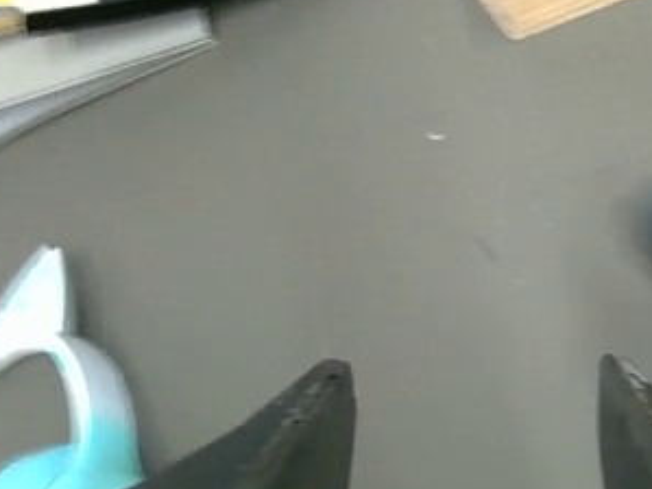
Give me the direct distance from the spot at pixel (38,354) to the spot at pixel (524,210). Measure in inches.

Roughly 11.3 inches

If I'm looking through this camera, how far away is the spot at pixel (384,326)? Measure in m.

Roughly 0.382 meters

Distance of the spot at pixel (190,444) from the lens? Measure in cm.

Roughly 42.6 centimeters

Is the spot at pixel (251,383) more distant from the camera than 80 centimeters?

No

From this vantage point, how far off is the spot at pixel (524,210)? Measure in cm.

Roughly 35.7 centimeters

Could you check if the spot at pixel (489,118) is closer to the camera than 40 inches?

Yes

